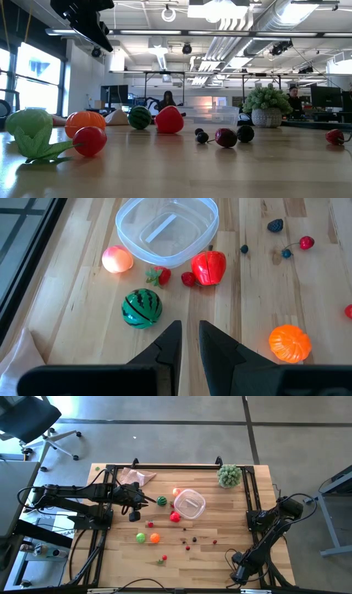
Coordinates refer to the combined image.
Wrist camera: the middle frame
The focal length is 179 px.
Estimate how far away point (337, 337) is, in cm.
26.7
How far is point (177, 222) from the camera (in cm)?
37.3
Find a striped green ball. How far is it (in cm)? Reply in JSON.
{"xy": [141, 308], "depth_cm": 25.0}
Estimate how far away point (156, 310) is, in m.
0.26
